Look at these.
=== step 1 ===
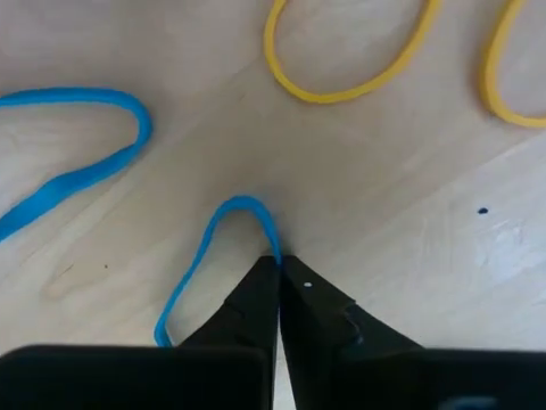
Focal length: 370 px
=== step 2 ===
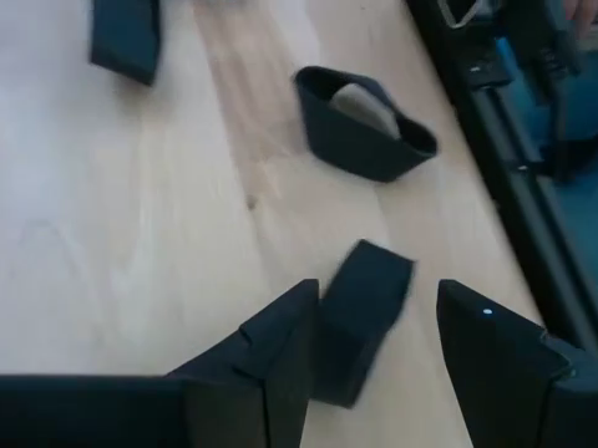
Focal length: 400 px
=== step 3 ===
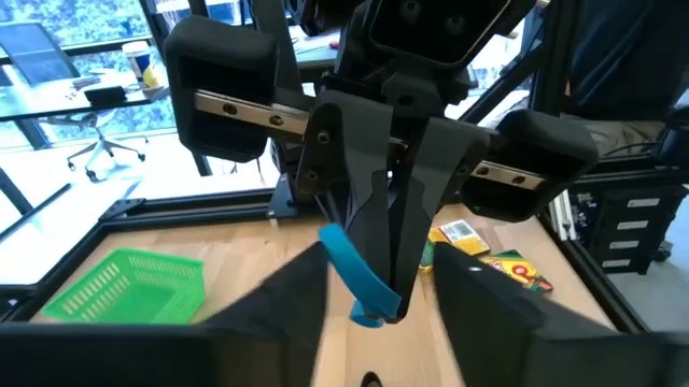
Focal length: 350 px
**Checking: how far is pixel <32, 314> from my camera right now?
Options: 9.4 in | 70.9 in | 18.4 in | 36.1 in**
18.4 in

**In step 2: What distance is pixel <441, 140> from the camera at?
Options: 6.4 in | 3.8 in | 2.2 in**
6.4 in

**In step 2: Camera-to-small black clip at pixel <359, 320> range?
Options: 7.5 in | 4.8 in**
4.8 in

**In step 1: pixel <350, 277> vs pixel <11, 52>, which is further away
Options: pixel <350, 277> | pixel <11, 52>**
pixel <350, 277>

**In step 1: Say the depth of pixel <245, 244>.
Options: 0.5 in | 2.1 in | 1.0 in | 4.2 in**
4.2 in

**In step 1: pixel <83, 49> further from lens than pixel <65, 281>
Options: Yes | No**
No

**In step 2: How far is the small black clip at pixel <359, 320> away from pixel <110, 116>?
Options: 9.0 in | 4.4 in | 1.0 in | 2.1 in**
4.4 in

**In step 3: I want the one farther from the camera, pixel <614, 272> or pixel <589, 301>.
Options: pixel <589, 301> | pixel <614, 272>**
pixel <614, 272>

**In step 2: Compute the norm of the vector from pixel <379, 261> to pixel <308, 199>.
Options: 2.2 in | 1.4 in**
1.4 in

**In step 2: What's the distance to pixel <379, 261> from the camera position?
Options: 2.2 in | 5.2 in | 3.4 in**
5.2 in

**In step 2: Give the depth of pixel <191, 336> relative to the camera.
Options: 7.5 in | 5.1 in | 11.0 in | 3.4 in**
5.1 in

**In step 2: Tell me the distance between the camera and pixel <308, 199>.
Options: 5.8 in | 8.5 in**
5.8 in

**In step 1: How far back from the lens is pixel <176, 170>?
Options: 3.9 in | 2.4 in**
3.9 in

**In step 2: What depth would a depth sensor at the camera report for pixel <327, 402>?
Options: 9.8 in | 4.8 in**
4.8 in

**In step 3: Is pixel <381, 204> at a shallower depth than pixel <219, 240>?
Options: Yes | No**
Yes

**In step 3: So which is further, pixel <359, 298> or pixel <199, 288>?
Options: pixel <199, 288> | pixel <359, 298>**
pixel <199, 288>

